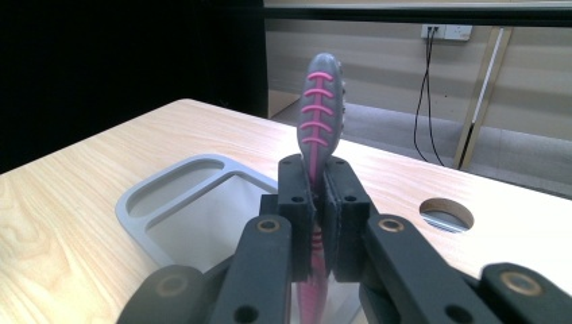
Q1. Guess how far the toothbrush located at (320, 115) is from the lens. Answer in metres. Tell me briefly.
A1. Its depth is about 0.093 m.

Q2. Guess how far the spot at (495, 31) is from the lens. Answer in metres. Tell me briefly.
A2. Its depth is about 1.063 m.

Q3. Guess how far the spot at (27, 54) is from the lens. Answer in metres. Tell me briefly.
A3. Its depth is about 1.022 m.

